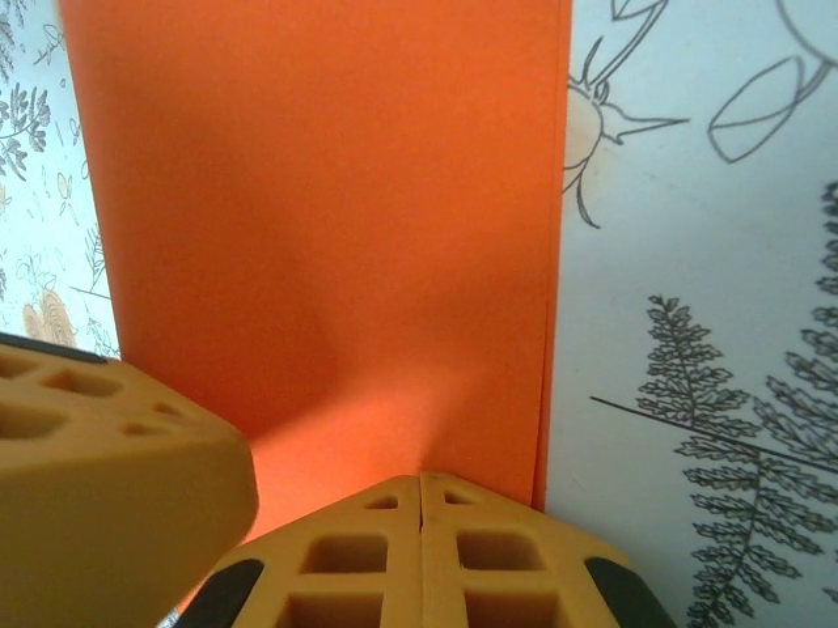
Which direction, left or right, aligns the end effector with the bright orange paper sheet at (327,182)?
Left.
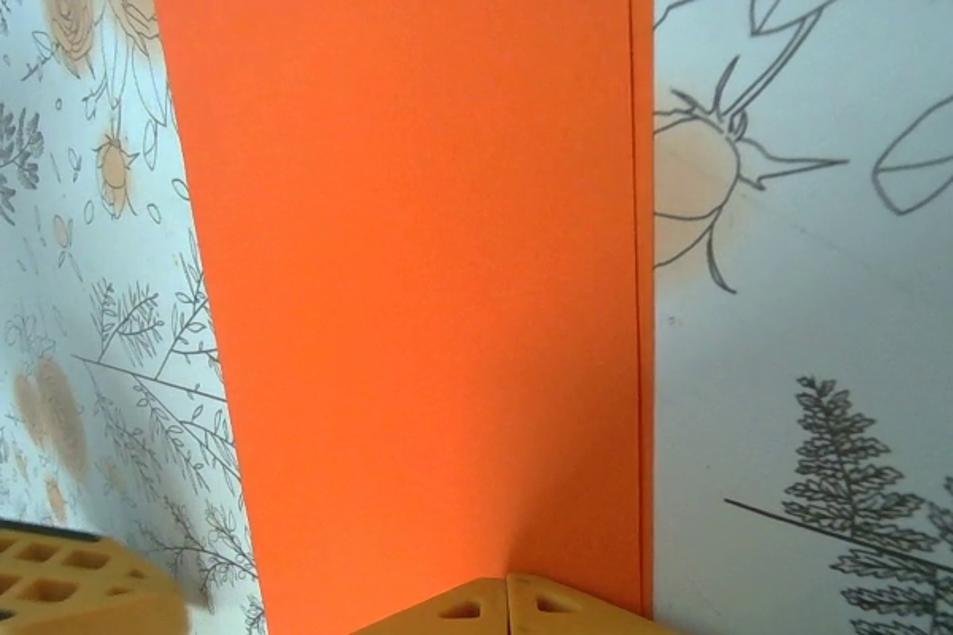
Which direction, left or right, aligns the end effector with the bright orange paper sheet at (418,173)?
Left.
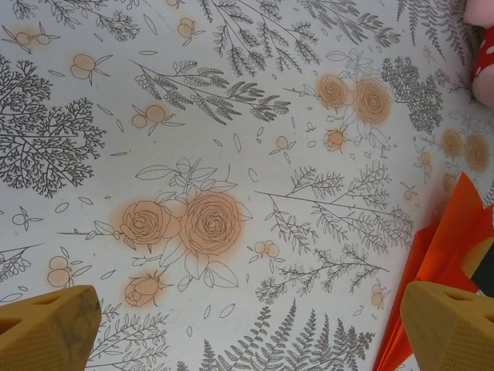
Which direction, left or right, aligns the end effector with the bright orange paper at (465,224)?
Right.
